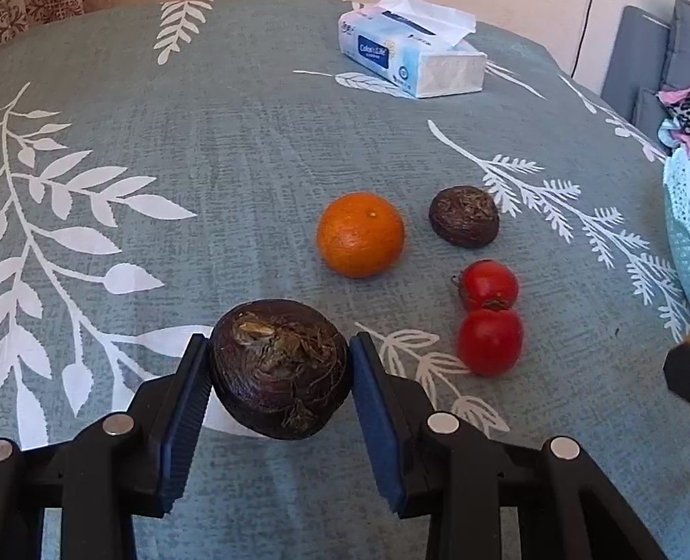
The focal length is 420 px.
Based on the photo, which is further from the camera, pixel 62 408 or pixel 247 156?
pixel 247 156

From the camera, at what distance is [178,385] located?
0.302ft

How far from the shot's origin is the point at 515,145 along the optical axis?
30.8 cm

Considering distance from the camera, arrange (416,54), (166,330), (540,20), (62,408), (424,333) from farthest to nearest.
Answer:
(540,20) → (416,54) → (424,333) → (166,330) → (62,408)

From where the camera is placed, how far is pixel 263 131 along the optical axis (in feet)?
0.877

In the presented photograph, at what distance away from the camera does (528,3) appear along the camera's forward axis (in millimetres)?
1038

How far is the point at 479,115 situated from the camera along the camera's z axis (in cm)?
33.1

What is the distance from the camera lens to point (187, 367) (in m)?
0.100

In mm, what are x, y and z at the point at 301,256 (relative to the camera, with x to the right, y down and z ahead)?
(-21, -11, 201)

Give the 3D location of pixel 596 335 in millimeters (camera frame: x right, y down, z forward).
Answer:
(134, 32, 192)

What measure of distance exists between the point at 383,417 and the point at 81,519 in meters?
0.064

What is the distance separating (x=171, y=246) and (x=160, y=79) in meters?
0.207

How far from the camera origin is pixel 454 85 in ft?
1.140

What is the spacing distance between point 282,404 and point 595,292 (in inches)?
7.74

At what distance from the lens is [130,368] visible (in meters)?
0.146

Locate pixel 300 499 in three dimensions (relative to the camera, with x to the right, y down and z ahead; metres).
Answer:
(-0.012, 0.074, 0.127)

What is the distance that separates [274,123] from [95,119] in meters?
0.137

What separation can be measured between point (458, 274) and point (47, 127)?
0.300 meters

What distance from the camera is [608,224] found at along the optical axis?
0.857 feet

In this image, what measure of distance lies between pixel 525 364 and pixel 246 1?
49.4cm

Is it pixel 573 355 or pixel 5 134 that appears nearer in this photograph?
pixel 573 355

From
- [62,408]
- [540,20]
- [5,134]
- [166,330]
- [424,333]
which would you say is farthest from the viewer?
[540,20]

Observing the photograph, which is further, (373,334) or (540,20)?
(540,20)
